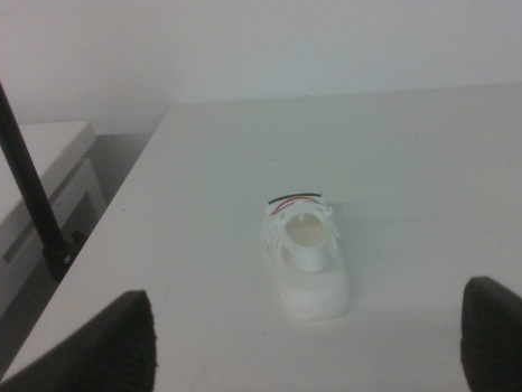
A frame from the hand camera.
I need the distance between the fingertips and the shoe at x=306, y=258.
1: 0.107 meters
2: 0.203 meters
3: 0.030 meters
4: 0.057 meters
=> 2
Still short of the black pole at x=10, y=147 after the jaws advance 0.2 meters straight ahead?
1: No
2: Yes
=> 2
Do we move right or left to line up with the black pole at x=10, y=147?
1: left
2: right
=> 1
